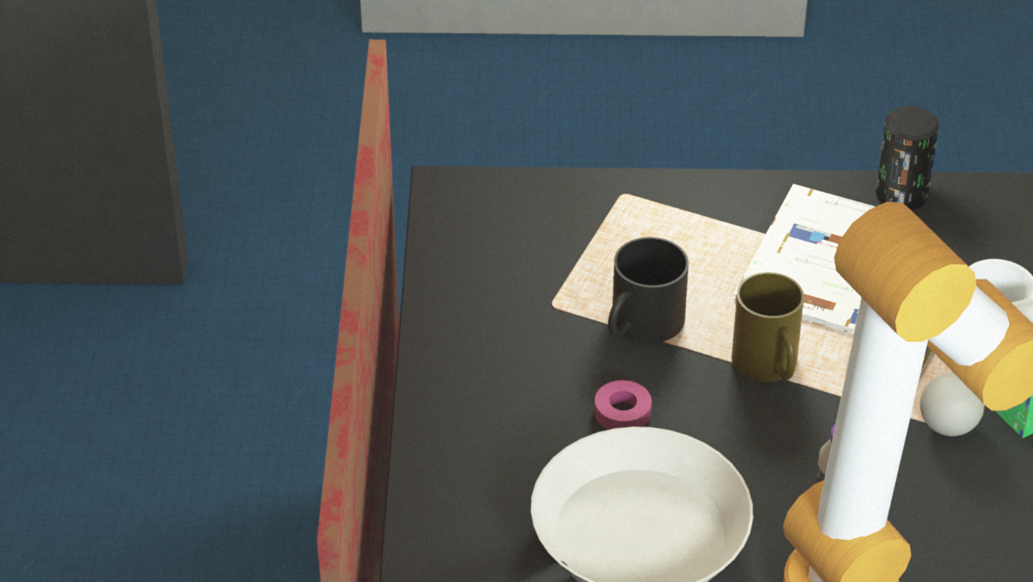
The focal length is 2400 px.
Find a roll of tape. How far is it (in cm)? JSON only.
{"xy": [623, 395], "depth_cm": 277.0}
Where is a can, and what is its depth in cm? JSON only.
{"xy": [907, 156], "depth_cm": 295.7}
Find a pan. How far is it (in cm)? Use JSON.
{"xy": [640, 509], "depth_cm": 265.2}
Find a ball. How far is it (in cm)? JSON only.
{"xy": [949, 405], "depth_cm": 268.7}
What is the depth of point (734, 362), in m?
2.813
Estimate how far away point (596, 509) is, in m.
2.651
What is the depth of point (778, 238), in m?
2.967
